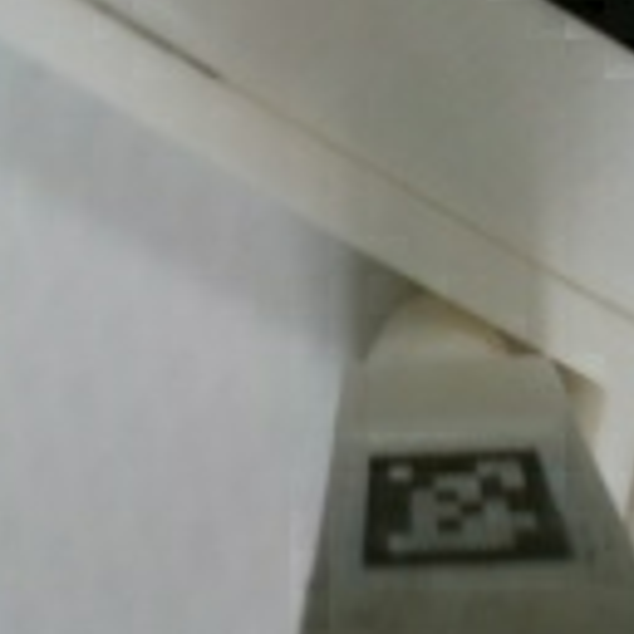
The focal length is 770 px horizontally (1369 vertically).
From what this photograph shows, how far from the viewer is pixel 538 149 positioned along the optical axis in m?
0.110

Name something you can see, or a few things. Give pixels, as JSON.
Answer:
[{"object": "leg", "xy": [469, 533]}]

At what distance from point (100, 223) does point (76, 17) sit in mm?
32

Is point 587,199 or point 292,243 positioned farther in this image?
point 292,243

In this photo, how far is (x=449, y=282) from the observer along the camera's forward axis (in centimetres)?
11.4

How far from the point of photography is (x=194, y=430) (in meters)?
0.146

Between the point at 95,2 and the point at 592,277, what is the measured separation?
75 mm

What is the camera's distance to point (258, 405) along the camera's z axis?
14.4 centimetres

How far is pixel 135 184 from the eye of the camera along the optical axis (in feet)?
0.467

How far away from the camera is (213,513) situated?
14.7 cm

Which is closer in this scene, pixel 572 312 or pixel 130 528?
pixel 572 312

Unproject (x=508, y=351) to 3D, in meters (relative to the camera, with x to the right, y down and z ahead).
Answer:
(0.029, 0.003, 0.116)

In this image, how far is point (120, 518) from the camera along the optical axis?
14.9 cm

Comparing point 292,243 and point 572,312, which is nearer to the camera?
point 572,312

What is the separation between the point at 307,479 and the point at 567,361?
53 millimetres

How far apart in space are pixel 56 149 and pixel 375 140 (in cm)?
6.1

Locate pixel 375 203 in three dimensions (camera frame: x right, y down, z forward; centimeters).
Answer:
(0.9, -0.9, 11.4)

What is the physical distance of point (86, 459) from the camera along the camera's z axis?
0.148m
